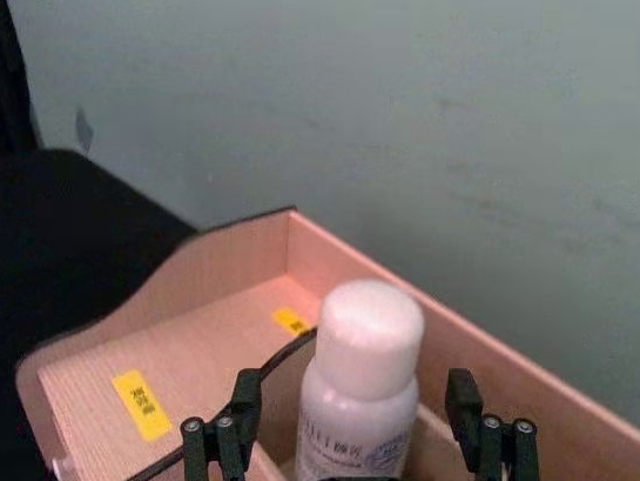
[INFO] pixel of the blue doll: can't see any blue doll
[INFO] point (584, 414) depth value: 19.4 centimetres
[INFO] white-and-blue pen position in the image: not in frame
